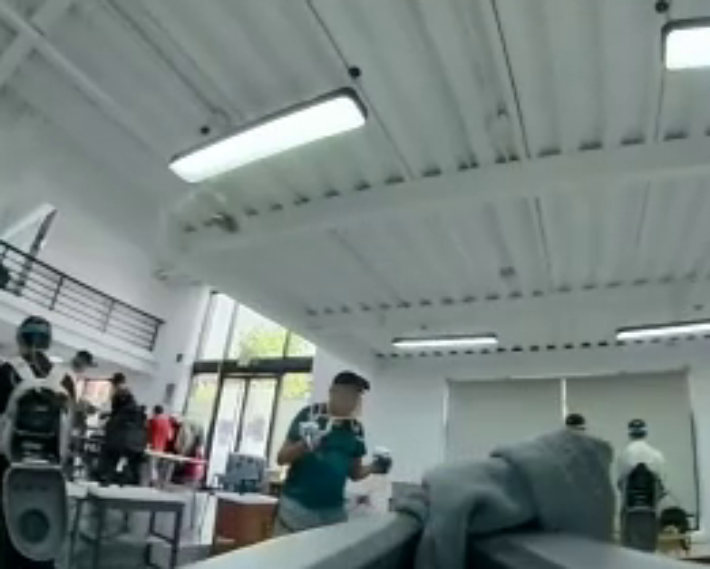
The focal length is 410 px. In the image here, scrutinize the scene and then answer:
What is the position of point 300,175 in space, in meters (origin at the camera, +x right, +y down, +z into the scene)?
(-0.367, -0.718, 2.717)

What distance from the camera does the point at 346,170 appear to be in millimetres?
2608

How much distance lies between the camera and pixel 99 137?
8.455 ft

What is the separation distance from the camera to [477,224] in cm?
293.7

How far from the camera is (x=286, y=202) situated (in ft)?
9.929

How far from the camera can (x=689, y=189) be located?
6.933ft

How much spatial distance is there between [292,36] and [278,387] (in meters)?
4.798

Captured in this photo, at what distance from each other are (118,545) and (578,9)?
4.319 m

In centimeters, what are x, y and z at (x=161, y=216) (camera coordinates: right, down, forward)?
(-160.7, -56.7, 335.0)

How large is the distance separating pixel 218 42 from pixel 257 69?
229mm

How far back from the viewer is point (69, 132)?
2539 millimetres

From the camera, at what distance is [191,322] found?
6501 mm

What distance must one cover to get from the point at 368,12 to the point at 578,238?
2.244m

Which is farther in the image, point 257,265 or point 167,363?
point 167,363

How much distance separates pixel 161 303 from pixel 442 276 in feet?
16.631

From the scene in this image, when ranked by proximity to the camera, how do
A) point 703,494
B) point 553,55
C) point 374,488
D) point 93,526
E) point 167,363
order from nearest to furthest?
point 553,55
point 93,526
point 703,494
point 374,488
point 167,363

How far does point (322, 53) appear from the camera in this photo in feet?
6.073

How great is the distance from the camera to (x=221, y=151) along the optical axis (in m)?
2.093

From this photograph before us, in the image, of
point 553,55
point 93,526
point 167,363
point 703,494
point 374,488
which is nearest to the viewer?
point 553,55

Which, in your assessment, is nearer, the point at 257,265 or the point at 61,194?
the point at 61,194

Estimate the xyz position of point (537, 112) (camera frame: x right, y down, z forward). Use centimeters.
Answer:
(92.2, -91.6, 193.0)

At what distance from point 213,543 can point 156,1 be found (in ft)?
13.347

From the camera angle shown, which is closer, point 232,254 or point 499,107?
point 499,107
